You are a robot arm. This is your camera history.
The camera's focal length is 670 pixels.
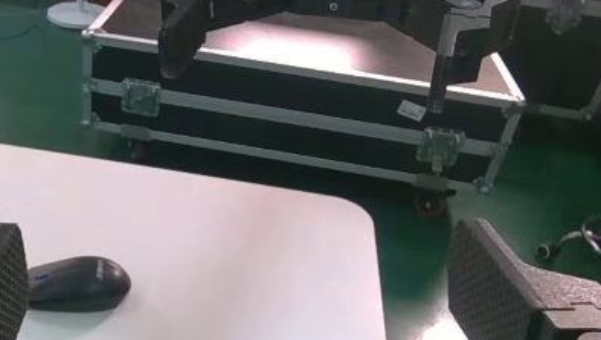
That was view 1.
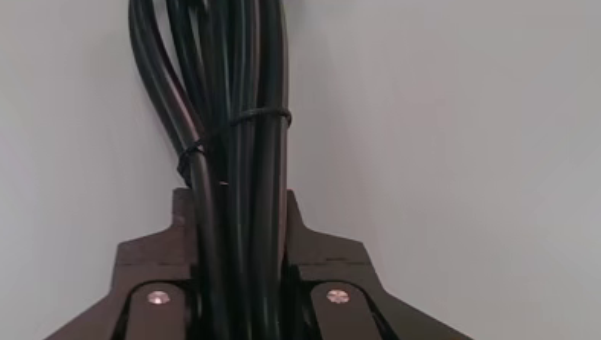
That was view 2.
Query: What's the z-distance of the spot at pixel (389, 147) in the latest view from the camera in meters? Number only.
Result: 0.2
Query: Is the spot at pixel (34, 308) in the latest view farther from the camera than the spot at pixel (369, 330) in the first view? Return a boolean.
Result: False
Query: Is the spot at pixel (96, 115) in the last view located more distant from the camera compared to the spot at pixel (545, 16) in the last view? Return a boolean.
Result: False
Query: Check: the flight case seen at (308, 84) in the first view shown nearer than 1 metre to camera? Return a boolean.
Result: False
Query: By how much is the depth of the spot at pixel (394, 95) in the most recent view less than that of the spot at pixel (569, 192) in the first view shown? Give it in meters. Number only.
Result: 2.3
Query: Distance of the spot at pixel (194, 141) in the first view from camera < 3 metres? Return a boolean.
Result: True
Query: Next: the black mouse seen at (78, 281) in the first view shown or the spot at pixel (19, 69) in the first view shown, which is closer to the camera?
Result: black mouse seen at (78, 281) in the first view shown
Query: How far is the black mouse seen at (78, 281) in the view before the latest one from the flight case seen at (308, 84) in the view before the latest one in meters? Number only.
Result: 1.4
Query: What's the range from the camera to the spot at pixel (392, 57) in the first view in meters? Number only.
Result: 2.1
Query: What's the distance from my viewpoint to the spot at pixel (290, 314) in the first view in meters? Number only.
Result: 0.7
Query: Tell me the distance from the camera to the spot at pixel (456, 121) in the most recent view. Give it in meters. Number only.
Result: 0.2
